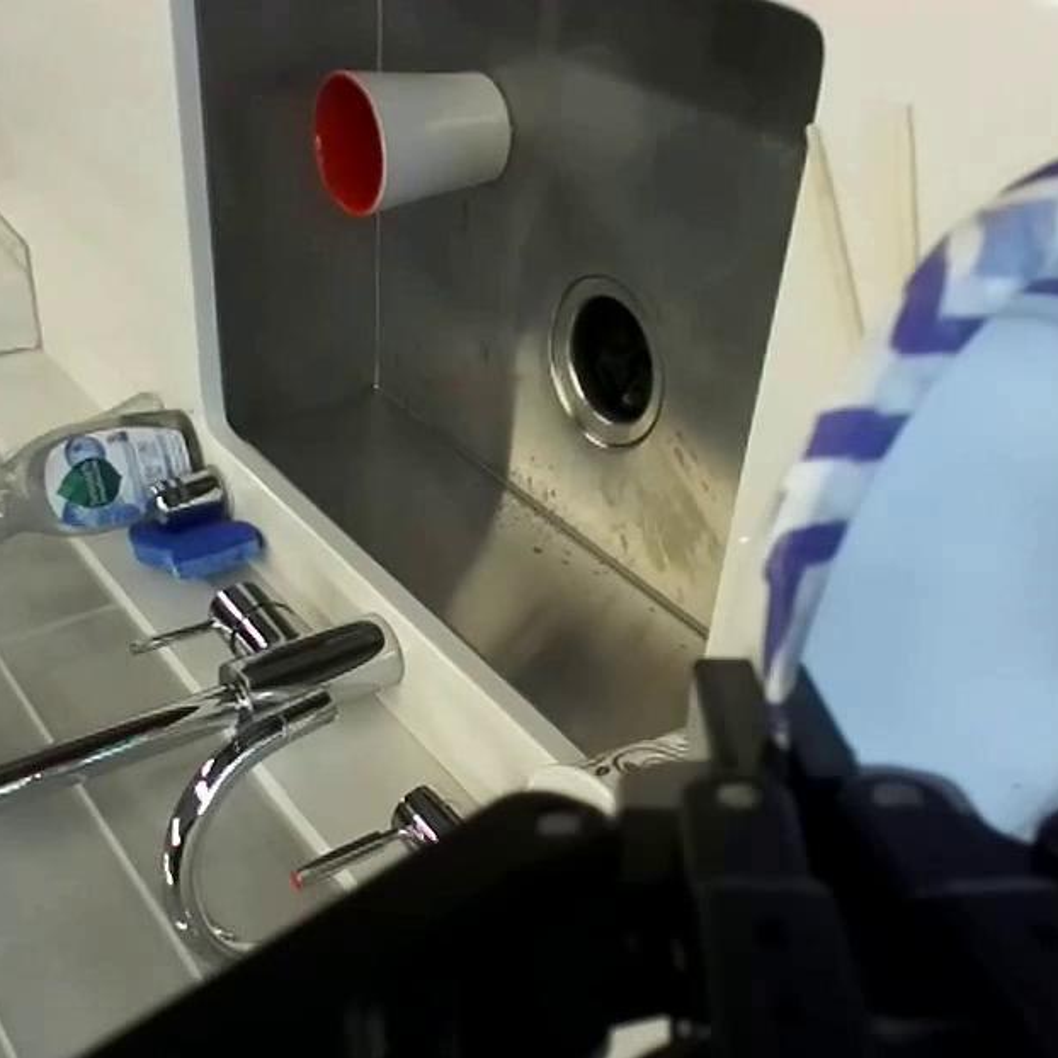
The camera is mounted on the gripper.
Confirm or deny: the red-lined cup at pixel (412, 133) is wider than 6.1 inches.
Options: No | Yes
No
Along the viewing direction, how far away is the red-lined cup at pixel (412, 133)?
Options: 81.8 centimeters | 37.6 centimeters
81.8 centimeters
